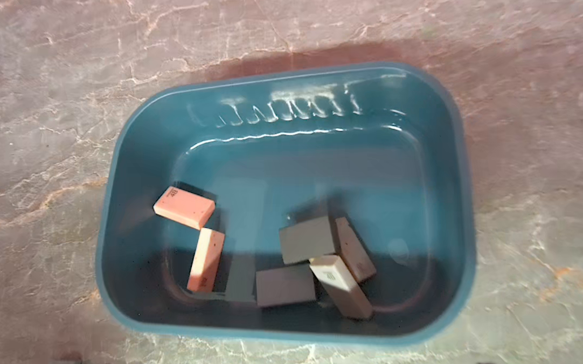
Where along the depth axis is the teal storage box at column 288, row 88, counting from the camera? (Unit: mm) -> 265 millimetres
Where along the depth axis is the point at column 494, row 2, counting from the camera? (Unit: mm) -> 302 millimetres
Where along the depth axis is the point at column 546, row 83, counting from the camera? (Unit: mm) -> 273 millimetres
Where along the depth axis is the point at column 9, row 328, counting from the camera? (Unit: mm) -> 334 millimetres
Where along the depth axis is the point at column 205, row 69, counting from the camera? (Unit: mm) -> 360 millimetres
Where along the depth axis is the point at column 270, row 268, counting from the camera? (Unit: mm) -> 285 millimetres
